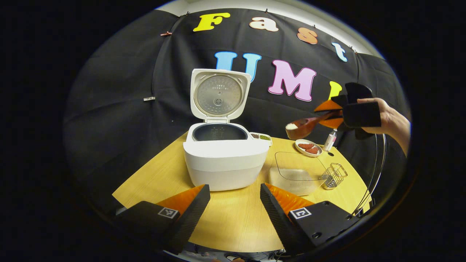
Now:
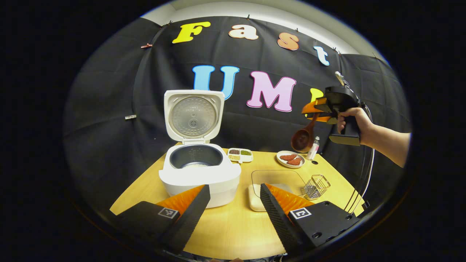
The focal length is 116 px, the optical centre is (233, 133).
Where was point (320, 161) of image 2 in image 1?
[335, 153]
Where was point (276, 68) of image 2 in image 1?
[296, 58]
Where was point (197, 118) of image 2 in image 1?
[222, 97]
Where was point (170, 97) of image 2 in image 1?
[198, 74]
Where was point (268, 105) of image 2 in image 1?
[289, 93]
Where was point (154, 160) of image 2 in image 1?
[171, 142]
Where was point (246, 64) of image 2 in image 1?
[268, 53]
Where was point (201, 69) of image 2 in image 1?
[223, 55]
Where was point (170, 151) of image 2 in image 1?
[193, 128]
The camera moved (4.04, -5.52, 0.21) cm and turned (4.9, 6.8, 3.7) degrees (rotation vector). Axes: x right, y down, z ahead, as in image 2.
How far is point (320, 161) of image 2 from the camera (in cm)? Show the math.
Same point in image 1: (335, 153)
Lens distortion: too large to triangulate
Estimated depth ≈ 66.8 cm
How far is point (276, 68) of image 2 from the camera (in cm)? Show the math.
Same point in image 1: (296, 58)
Lens distortion: too large to triangulate
Estimated depth ≈ 67.7 cm
